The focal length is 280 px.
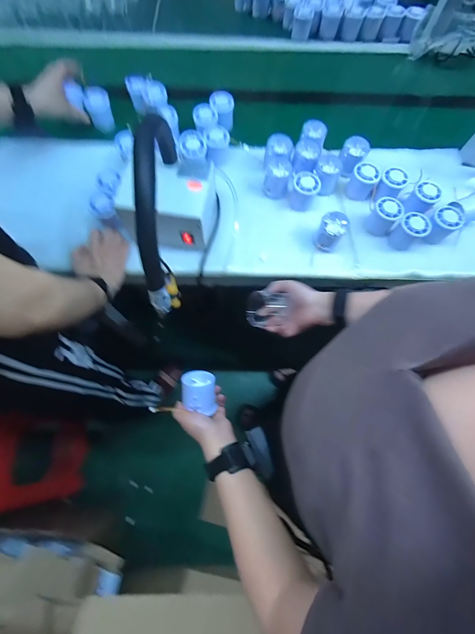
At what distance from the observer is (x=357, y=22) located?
0.81 meters

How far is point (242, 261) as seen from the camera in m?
0.57

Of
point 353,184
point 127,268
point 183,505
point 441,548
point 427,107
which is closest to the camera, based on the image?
point 441,548

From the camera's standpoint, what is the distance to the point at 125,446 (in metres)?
1.12

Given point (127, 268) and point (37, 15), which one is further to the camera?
point (37, 15)

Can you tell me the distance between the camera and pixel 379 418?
16.5 centimetres

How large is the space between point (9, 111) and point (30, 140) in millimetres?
57

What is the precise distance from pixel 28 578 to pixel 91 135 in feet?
3.50

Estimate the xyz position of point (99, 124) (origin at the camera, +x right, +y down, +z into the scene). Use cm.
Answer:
(-33.8, -47.1, 68.0)

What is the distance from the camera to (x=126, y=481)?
1108mm

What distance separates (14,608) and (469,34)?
1.82 meters

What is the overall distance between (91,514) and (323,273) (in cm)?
117.0

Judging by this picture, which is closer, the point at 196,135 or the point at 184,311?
the point at 196,135

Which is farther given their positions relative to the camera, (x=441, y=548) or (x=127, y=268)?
(x=127, y=268)

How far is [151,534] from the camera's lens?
3.436 ft

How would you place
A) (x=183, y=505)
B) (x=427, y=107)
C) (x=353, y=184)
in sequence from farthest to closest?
(x=183, y=505)
(x=427, y=107)
(x=353, y=184)

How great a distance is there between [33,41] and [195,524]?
1.69 m

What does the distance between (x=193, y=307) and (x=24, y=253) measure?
649 millimetres

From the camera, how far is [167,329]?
116.1 cm

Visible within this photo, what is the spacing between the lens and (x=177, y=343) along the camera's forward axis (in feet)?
3.94

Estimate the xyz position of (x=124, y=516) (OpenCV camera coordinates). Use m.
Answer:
(-0.430, 0.756, 1.056)

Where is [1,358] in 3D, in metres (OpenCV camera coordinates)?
(-0.360, 0.064, 0.424)

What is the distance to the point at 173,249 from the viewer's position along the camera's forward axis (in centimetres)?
57.3
